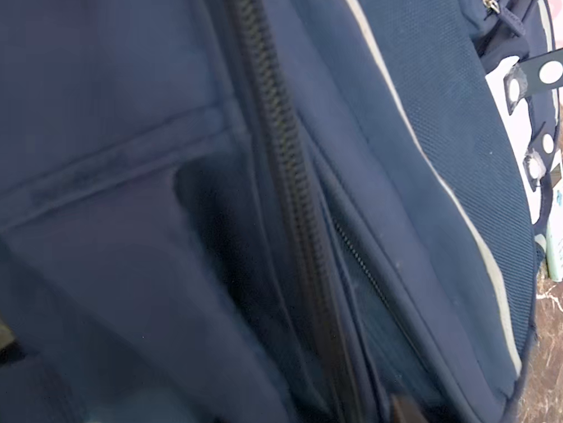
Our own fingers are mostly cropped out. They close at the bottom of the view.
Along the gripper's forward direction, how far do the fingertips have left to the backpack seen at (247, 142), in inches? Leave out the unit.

0.3

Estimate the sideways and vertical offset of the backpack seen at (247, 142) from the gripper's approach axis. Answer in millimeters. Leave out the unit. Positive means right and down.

-14, -65

